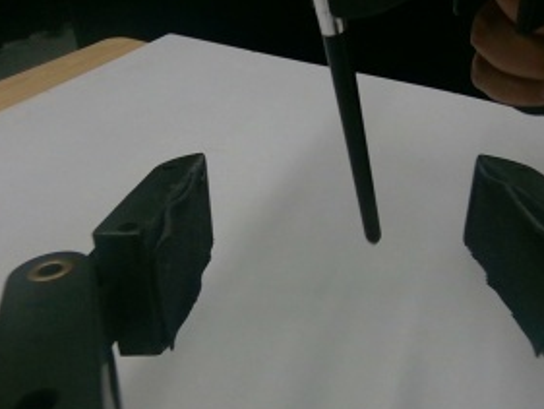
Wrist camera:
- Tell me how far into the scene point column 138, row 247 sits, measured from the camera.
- I'd say 7.3 centimeters.
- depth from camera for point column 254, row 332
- Close to 22.7 centimeters.
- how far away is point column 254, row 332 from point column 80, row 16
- Best guess: 140.0 centimeters.
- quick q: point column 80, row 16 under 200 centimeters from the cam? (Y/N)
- Y
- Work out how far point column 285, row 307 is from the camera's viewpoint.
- Close to 23.9 centimeters.
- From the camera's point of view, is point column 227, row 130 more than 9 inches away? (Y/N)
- Y
